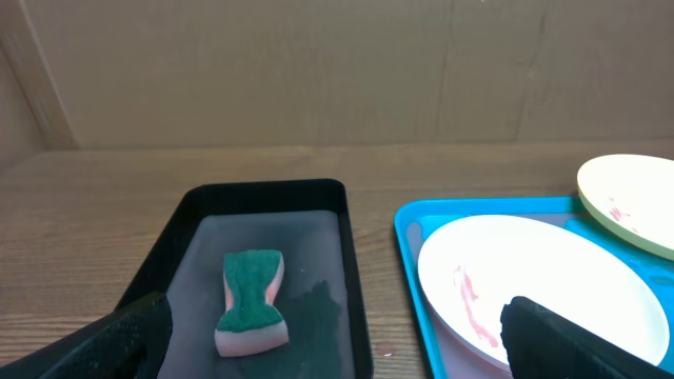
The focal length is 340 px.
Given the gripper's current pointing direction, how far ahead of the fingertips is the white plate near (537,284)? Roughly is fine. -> 17 centimetres along the approach axis.
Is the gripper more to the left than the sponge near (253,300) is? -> No
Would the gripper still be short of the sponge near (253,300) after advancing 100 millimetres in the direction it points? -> Yes
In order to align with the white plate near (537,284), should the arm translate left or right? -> Right, I think.
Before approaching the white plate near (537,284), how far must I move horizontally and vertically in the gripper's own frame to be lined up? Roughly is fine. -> You'd move 19 centimetres to the right and 15 centimetres down.
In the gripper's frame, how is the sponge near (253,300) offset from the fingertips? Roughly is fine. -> In the gripper's own frame, the offset from the fingertips to the sponge near (253,300) is 7 centimetres to the left, 13 centimetres down and 14 centimetres forward.
